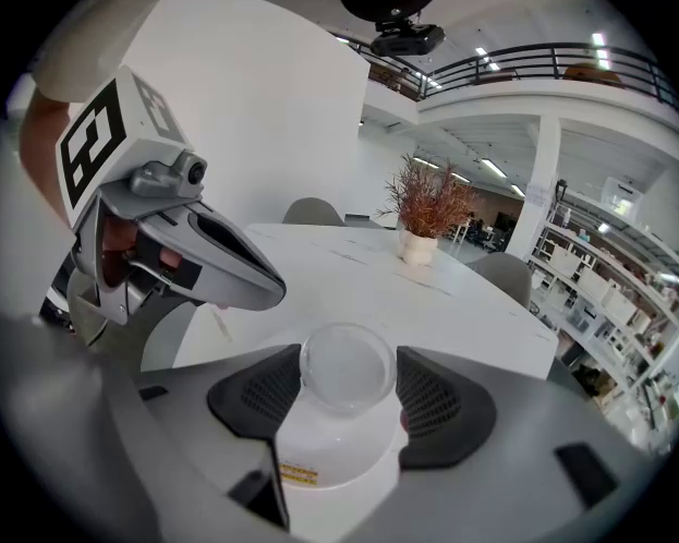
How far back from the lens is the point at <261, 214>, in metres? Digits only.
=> 1.184
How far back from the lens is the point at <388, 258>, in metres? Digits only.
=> 0.427
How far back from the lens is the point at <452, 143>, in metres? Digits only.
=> 2.963
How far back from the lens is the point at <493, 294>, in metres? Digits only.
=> 0.356
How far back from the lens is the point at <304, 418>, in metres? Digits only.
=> 0.128
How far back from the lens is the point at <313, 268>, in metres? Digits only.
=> 0.338
